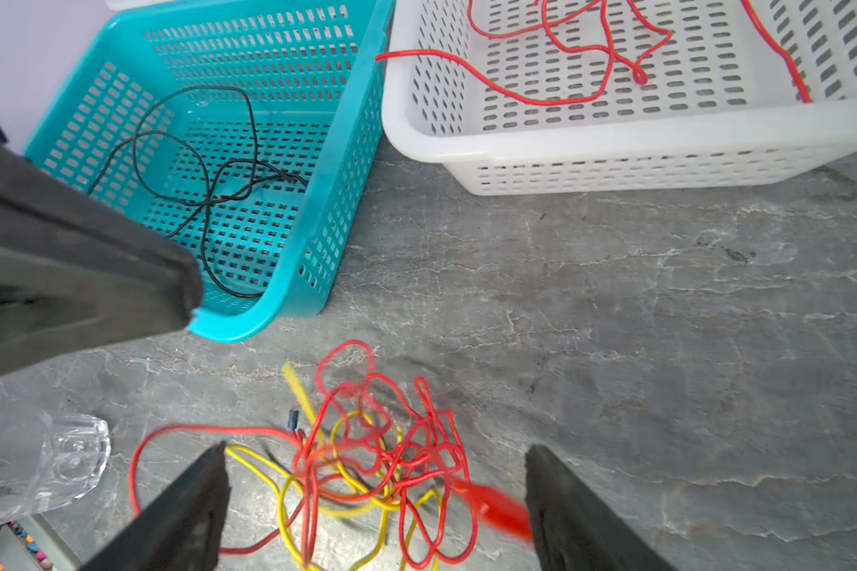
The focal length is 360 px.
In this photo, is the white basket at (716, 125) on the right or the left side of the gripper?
right
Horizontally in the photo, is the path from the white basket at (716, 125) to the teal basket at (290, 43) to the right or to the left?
left
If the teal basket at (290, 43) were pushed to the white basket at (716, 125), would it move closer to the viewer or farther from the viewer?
closer
